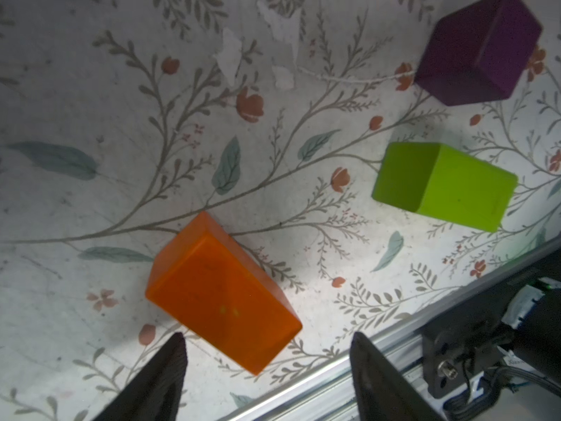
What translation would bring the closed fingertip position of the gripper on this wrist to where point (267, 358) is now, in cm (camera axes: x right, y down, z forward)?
(0.0, 0.6, 0.0)

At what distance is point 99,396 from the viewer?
0.107 metres

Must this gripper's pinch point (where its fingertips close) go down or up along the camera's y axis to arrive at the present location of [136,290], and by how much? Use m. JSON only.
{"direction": "up", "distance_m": 0.017}

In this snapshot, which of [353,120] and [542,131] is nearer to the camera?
[353,120]

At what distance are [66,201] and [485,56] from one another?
0.569 feet

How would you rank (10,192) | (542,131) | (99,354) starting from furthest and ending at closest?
1. (542,131)
2. (99,354)
3. (10,192)

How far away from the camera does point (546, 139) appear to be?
6.95 inches

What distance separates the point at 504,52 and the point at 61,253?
0.639 ft

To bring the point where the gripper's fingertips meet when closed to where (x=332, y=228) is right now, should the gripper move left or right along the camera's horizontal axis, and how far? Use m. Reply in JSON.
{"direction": "right", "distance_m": 0.033}

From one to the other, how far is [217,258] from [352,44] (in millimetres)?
105

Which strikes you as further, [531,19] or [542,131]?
[542,131]

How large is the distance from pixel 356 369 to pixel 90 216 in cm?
11.5

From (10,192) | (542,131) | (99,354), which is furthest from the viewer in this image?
(542,131)

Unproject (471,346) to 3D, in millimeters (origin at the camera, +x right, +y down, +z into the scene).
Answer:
(150, 100, 196)

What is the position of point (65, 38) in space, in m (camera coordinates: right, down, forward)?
(-0.071, -0.053, 0.073)

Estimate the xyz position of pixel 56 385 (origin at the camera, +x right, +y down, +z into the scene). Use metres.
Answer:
(-0.100, 0.072, 0.098)

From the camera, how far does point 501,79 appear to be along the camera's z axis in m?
0.107

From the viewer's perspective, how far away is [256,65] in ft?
0.316

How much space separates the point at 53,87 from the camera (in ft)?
0.246

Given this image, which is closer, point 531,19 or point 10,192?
point 10,192

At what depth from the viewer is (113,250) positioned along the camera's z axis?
9.4cm

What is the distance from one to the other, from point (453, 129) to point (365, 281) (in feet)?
0.323

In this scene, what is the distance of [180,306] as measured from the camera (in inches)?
3.14

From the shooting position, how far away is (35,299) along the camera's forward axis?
0.088 metres

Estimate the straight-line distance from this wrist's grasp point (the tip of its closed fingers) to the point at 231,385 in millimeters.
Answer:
62

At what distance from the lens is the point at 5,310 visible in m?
0.085

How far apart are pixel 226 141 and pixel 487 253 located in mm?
206
